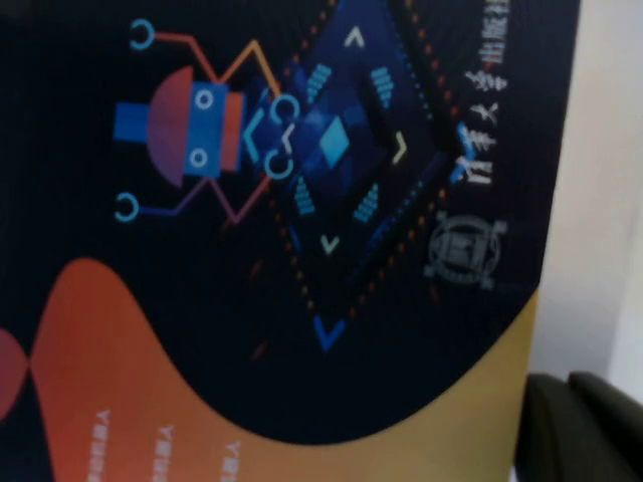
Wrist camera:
How much distance separates the camera from the surface at (614, 229)? Roughly is fine.
=> 0.14 metres
the depth at the surface at (548, 249)? Roughly is fine.
=> 0.14 metres
depth from camera for the surface at (602, 34)
Roughly is fine.
=> 0.14 metres
The surface at (637, 414) further away than the surface at (625, 60)? Reply YES or NO.
=> NO
What distance separates the surface at (630, 229) from the camera? Roughly is fine.
=> 0.14 metres
Say the depth of the surface at (604, 213). Roughly is fine.
=> 0.14 metres
How far would I have to move to get from the surface at (625, 60) to the surface at (637, 414) in a straight line? Roughly is fine.
=> 0.08 metres
